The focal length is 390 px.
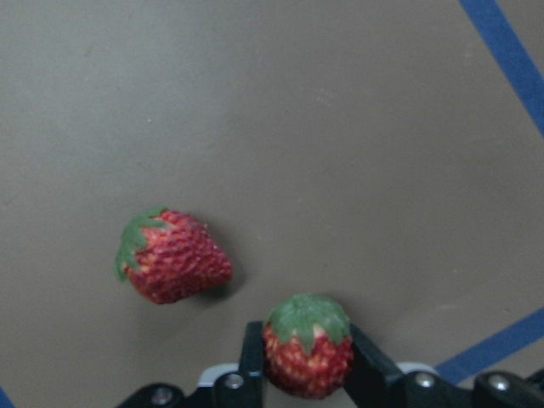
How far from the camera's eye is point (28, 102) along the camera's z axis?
150mm

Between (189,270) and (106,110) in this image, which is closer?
(189,270)

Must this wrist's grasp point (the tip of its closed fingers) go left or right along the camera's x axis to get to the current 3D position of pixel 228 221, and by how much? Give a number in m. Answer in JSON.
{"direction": "left", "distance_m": 0.029}

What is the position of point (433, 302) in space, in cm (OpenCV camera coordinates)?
(5.9, 3.5, 14.4)

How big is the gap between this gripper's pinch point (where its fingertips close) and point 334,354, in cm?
3.7

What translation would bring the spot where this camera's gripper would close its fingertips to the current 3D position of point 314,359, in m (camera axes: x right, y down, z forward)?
(0.001, -0.009, -0.037)

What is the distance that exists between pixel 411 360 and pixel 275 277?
5.9cm

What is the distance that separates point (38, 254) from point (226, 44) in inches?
4.31

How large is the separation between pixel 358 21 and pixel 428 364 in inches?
4.97

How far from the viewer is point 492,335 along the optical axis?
0.143 meters

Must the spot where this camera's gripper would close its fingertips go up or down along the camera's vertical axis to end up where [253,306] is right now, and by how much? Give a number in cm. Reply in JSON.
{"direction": "up", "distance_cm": 1.9}

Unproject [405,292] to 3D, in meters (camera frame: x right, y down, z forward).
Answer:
(0.048, 0.032, 0.145)

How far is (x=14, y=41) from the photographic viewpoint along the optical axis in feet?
0.486

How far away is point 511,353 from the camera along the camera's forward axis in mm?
143

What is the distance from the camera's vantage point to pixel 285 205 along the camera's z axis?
14.5cm

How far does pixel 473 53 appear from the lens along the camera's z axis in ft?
0.440

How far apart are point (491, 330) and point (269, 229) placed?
8.9cm

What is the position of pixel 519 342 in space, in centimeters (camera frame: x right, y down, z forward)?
(9.0, 5.0, 14.3)

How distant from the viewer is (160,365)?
15.7cm

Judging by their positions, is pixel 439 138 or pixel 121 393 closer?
pixel 439 138

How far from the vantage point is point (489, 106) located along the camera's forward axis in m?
0.136

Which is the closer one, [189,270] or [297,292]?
[189,270]

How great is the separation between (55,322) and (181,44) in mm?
120

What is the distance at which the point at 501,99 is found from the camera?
13.5 cm
